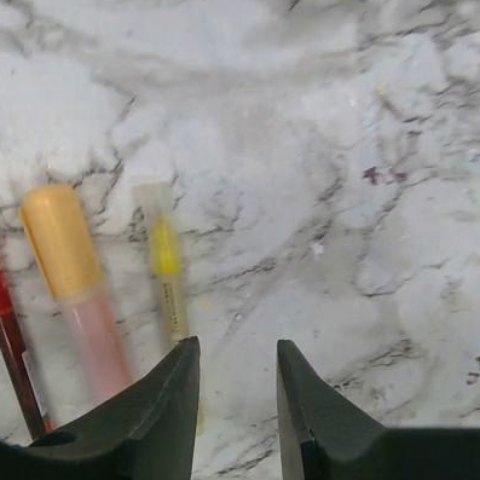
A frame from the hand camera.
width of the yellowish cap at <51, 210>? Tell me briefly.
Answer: Just about 2.1 cm.
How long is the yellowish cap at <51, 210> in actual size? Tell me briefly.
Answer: About 4.2 cm.
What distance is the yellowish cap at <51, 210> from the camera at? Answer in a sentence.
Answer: Its depth is about 17.8 cm.
